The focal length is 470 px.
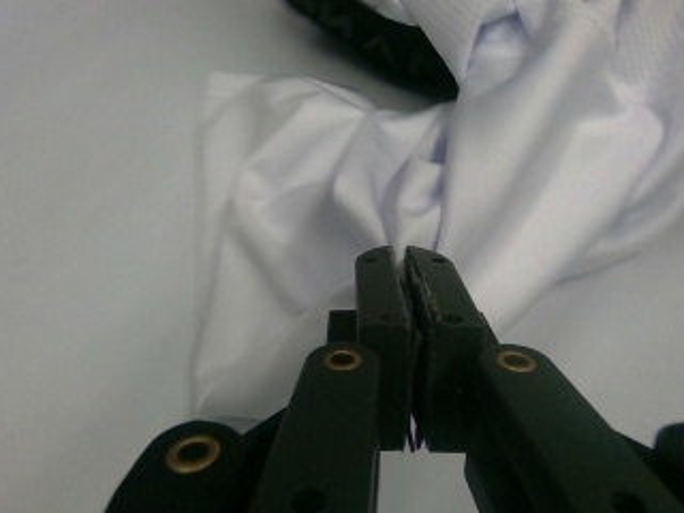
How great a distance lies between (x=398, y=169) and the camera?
14.9cm

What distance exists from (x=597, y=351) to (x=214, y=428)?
0.429 feet

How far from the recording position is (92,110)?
214 millimetres

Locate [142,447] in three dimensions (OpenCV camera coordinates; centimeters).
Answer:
(-5.8, 5.6, 13.8)

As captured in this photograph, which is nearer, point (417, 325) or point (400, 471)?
point (417, 325)

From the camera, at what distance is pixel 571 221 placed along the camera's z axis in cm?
13.3

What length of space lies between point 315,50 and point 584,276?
0.164 m

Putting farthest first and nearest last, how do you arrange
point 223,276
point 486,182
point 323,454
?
point 223,276, point 486,182, point 323,454

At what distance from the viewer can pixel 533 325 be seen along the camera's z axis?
152 mm

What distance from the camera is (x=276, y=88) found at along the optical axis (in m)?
0.203

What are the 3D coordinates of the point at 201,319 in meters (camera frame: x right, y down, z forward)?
(-0.046, 0.021, 0.156)

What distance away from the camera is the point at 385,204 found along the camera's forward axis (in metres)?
0.141

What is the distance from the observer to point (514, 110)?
132 mm

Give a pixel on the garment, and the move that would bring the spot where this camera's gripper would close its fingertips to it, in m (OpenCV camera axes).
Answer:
[503,182], offset (0.032, -0.029, 0.017)

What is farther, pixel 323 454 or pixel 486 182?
pixel 486 182

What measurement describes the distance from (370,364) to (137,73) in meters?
0.214

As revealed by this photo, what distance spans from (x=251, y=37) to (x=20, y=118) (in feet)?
0.371

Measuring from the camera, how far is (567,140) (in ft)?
0.445
